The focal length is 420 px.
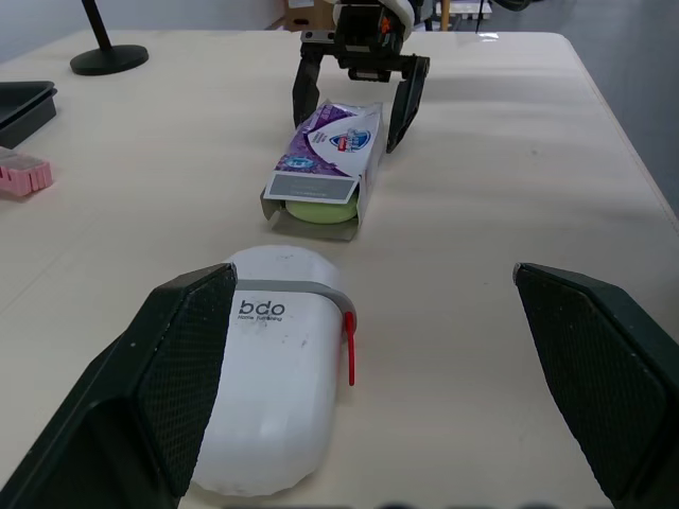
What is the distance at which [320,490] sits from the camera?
15.9 cm

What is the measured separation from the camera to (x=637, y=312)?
0.228ft

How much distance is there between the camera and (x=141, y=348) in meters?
0.063

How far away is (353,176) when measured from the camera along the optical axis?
26.6 centimetres

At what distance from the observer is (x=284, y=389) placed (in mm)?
149

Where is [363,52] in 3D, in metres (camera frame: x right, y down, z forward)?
(0.019, -0.156, 0.319)

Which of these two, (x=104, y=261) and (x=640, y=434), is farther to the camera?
(x=104, y=261)

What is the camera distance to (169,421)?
6.5 cm

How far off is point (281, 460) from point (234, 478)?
0.055ft

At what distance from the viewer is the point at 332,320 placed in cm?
17.7

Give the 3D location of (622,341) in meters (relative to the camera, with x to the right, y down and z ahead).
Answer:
(0.045, 0.014, 0.065)

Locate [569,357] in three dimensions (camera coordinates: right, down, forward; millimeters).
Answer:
(44, 20, 78)

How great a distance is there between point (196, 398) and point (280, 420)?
7.4 cm

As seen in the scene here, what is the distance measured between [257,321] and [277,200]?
122 mm

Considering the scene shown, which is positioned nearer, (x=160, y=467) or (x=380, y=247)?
(x=160, y=467)

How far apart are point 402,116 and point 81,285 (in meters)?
0.248

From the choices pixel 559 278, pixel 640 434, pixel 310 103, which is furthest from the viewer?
pixel 310 103

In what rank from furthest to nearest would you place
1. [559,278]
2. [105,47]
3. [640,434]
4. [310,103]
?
[105,47] > [310,103] > [559,278] > [640,434]

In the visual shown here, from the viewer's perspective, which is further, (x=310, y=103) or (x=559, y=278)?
(x=310, y=103)

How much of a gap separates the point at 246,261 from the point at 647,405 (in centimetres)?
16.4

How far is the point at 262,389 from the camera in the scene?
0.487 ft

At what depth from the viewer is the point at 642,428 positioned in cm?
6.1

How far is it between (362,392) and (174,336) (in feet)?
0.446
